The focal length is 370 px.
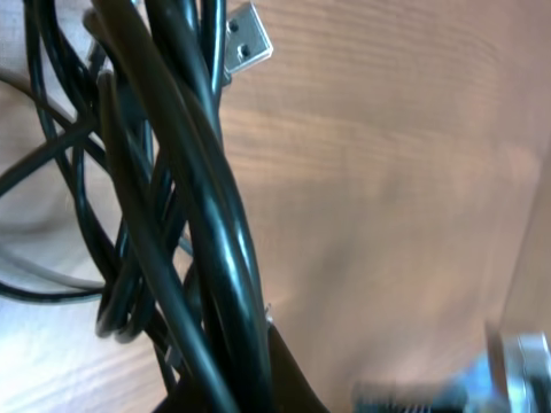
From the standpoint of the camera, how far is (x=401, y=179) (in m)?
0.425

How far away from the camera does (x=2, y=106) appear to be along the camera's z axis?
17.1 cm

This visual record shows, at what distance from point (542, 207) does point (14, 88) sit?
0.882m

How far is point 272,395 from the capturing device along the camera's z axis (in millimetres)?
59

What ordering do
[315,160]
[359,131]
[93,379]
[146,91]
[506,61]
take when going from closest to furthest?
1. [146,91]
2. [93,379]
3. [315,160]
4. [359,131]
5. [506,61]

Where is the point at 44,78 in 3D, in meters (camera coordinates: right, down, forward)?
(-0.117, -0.065, 0.179)

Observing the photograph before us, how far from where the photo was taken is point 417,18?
37.3 centimetres

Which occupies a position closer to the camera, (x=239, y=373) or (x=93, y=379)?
(x=239, y=373)

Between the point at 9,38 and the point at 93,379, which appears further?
the point at 93,379

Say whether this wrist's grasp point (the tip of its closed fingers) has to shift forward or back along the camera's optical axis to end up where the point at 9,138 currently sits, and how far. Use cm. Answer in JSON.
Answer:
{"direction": "forward", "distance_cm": 8.1}

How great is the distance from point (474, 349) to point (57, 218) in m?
0.800

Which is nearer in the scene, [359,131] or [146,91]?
[146,91]

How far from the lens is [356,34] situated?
0.322 meters

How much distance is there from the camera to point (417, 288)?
51.8 centimetres

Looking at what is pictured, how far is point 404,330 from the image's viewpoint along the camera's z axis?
526 millimetres

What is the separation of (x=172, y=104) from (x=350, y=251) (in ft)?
1.156

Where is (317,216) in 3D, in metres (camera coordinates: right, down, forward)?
(0.038, 0.009, 0.346)

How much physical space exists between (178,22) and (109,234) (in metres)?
0.180

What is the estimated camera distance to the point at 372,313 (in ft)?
1.494

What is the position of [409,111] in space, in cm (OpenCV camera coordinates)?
(14.0, -10.0, 40.3)

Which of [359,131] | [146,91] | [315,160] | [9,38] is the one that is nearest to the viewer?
[146,91]

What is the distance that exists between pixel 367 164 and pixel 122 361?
278 millimetres

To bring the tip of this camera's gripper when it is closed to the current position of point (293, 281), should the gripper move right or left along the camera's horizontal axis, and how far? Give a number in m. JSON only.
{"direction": "right", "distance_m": 0.023}

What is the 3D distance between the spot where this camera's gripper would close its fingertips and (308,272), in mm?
266

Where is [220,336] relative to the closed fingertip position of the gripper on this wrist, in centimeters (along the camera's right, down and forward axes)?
(-0.2, -1.1, -3.0)

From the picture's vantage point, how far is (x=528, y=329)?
0.794 m

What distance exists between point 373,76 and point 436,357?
0.497 metres
